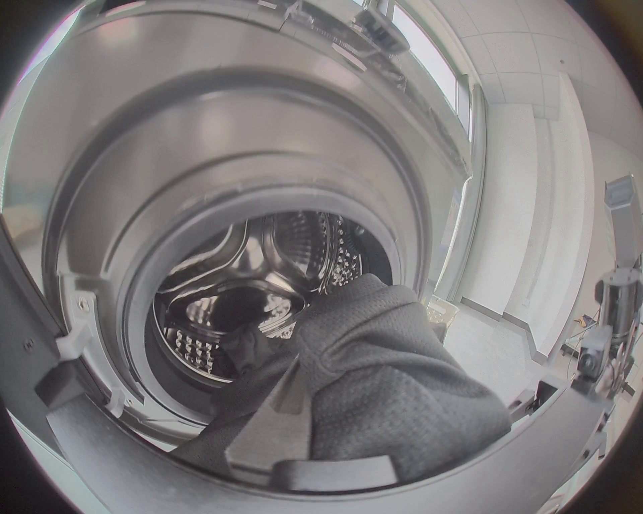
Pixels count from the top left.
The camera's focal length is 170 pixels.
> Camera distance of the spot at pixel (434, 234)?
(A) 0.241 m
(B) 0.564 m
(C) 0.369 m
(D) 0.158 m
A
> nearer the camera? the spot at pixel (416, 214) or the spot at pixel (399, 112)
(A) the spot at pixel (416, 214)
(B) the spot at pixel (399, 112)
B
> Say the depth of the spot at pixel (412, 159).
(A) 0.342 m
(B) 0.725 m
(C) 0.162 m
C
